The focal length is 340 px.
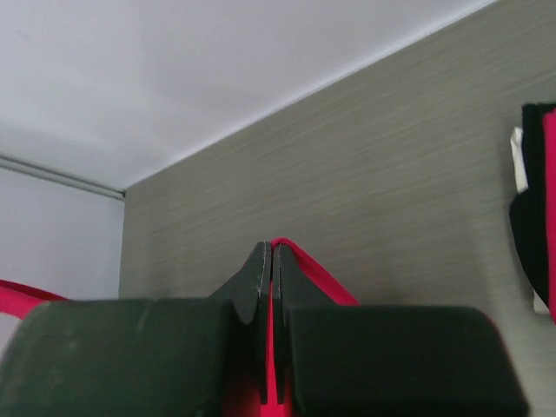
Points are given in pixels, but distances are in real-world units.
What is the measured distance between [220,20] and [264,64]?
11.2cm

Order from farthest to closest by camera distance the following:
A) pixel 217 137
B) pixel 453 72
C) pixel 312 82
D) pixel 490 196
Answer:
pixel 217 137
pixel 312 82
pixel 453 72
pixel 490 196

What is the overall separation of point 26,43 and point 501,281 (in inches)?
28.97

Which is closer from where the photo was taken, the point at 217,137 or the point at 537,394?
the point at 537,394

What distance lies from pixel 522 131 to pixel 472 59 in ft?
0.574

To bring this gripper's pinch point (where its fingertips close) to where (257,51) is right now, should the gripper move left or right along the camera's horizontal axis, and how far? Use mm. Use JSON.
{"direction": "left", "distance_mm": 33}

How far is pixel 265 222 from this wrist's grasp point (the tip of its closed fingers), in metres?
0.487

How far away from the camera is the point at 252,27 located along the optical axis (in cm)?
51.2

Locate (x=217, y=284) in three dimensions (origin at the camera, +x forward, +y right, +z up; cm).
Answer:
(67.2, -12.2, -15.1)

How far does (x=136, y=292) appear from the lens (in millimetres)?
821

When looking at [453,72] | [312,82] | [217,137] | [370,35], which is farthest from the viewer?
[217,137]

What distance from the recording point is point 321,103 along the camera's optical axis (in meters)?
0.621

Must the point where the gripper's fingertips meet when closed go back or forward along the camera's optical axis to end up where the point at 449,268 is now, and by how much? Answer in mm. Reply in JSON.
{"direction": "forward", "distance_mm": 290}

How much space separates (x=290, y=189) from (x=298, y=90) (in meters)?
0.196

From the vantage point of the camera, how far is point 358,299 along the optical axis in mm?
501

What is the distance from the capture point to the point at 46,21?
18.69 inches

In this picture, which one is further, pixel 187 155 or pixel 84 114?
pixel 187 155

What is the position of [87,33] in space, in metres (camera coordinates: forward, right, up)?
(0.498, -0.284, 0.258)

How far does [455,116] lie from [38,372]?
0.543 meters

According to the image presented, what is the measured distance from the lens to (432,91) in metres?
0.507

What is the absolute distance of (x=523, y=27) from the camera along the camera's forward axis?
1.490ft

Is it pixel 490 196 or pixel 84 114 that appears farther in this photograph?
pixel 84 114

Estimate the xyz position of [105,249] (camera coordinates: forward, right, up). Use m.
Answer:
(0.926, -0.476, -0.114)

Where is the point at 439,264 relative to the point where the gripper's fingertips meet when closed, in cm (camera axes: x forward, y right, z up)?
(29.9, 21.4, -5.7)

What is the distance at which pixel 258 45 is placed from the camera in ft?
1.787

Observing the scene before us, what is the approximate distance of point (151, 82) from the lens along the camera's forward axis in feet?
1.977

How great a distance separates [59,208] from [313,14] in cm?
76.1
